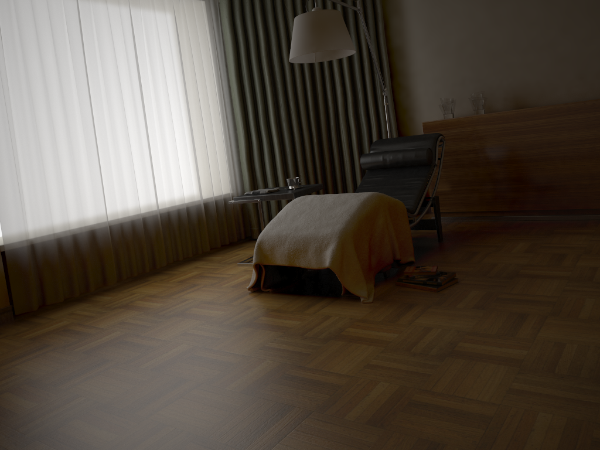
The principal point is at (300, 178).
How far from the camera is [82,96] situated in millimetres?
3565

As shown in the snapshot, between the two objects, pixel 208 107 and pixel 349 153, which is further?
pixel 349 153

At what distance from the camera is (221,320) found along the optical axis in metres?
2.71

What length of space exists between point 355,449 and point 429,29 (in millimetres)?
4180

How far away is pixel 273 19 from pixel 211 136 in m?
1.22

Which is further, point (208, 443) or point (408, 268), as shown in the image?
point (408, 268)

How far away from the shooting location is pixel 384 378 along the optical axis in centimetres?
185

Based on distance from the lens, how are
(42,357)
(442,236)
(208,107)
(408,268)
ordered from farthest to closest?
(208,107)
(442,236)
(408,268)
(42,357)

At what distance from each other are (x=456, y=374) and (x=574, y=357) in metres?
0.43

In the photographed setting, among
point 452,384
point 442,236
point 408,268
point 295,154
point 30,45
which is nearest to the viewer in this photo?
point 452,384

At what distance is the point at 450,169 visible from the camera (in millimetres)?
4486

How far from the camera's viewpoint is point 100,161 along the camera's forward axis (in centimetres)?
370

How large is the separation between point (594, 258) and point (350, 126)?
2.52 metres

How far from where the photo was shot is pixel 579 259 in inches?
116

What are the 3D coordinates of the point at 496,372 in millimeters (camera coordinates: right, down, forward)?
(679, 672, 1788)

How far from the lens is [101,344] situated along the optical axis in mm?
2574

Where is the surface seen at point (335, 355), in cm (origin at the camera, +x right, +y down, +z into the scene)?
(14, 72, 209)

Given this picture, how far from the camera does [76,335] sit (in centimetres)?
277

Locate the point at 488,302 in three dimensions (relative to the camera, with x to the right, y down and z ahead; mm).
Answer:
(898, 592, 2467)

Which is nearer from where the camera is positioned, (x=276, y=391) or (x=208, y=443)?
(x=208, y=443)

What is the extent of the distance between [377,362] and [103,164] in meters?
2.55

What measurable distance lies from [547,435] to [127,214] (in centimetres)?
311

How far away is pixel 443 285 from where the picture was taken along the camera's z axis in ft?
9.01
